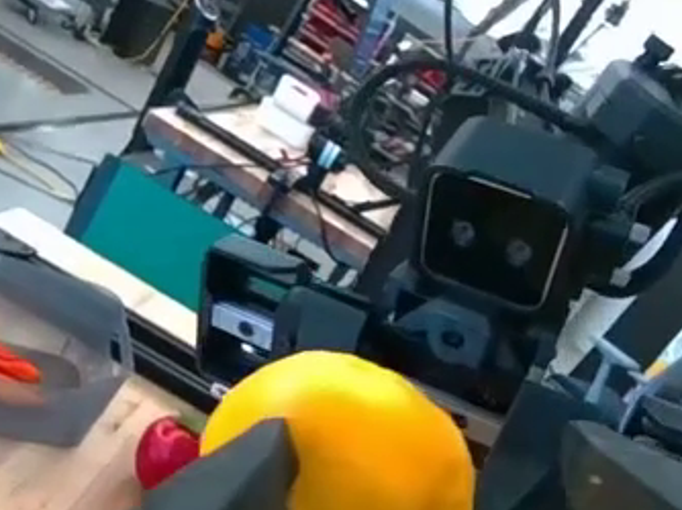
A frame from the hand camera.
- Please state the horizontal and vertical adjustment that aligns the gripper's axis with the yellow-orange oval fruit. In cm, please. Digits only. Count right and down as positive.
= -0.9, 0.8
